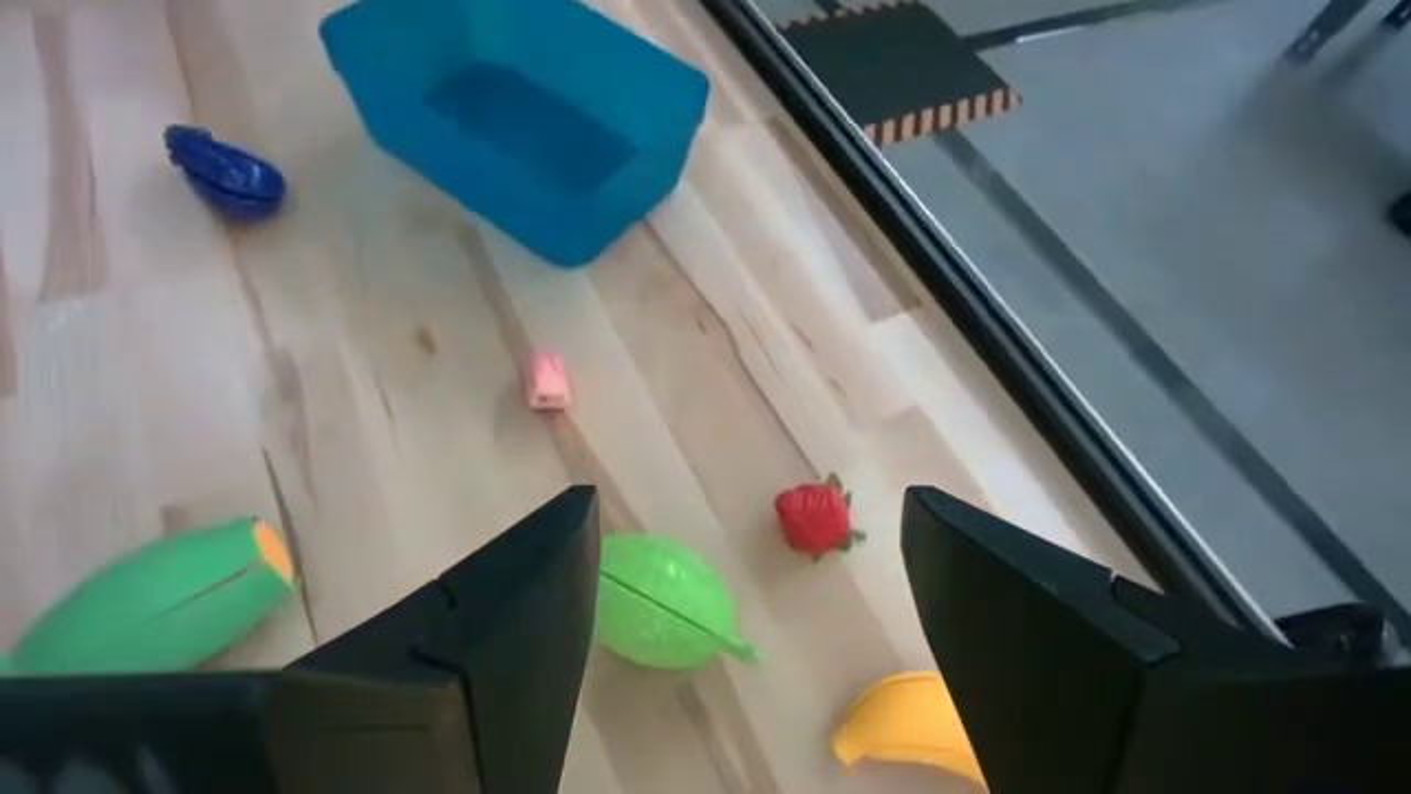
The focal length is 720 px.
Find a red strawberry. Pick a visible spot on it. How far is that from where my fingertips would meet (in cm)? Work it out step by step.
Where the fingertips would meet: at (771, 516), depth ≈ 10.9 cm
Red strawberry: at (814, 519), depth ≈ 31.9 cm
Ahead = object depth − fingertip depth = 31.9 − 10.9 = 21.0 cm
Right of the fingertips ≈ 3.9 cm
Down from the fingertips ≈ 3.7 cm
Distance = √(ahead² + right² + down²) = √(21.0² + 3.9² + 3.7²) = 21.7 cm
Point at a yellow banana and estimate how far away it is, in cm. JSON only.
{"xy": [909, 728], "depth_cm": 28.2}
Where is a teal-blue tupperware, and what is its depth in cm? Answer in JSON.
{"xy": [519, 120], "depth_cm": 45.6}
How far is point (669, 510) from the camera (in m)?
0.34
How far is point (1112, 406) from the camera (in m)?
1.52
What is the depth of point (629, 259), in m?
0.41
